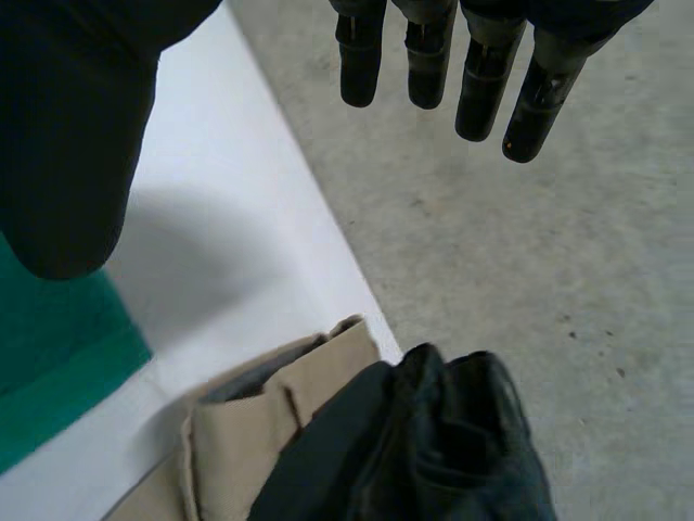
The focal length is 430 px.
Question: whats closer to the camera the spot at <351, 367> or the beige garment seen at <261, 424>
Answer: the beige garment seen at <261, 424>

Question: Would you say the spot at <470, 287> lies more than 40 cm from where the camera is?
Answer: yes

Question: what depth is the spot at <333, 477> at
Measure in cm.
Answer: 16 cm

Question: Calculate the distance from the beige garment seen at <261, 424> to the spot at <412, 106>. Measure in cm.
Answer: 45 cm

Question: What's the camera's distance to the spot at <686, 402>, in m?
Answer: 0.51 m

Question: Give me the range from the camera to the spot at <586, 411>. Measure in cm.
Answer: 55 cm

